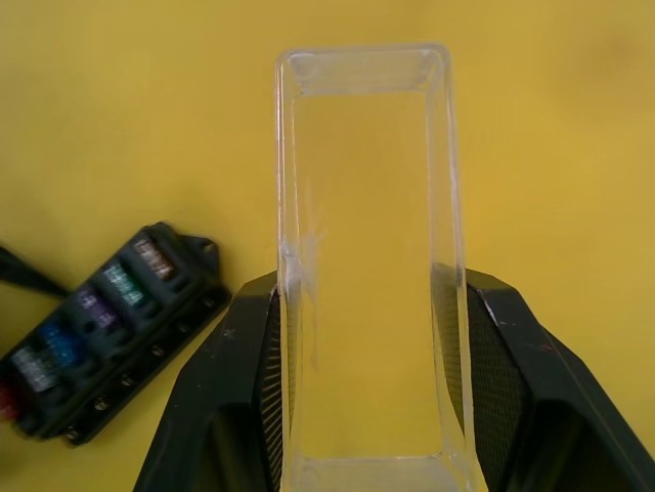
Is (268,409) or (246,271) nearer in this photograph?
(268,409)

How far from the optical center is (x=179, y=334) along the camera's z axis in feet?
0.56

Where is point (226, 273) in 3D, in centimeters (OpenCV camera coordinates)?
(-4.4, 1.3, 17.8)

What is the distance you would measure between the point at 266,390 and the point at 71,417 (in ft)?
0.47

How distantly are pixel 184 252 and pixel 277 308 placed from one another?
10.5 cm

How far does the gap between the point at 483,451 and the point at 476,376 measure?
0.042 ft

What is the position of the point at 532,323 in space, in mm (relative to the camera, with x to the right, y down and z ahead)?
(35, 14, 68)

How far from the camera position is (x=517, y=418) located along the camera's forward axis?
0.200ft

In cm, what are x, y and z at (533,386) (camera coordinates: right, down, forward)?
(3.1, 2.1, 5.9)

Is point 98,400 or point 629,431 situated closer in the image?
point 629,431

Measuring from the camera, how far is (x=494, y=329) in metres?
0.07

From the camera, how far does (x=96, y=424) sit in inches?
6.57

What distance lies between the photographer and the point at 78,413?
0.532 feet

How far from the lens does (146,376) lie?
0.563 ft

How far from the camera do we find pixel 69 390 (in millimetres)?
156

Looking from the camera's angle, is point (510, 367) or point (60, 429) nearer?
point (510, 367)

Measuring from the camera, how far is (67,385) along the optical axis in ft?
0.51

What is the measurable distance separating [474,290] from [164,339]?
13.9cm

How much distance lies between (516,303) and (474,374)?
0.050 feet

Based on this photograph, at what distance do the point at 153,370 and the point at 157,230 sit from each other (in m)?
0.06

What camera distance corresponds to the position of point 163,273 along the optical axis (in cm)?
16.4
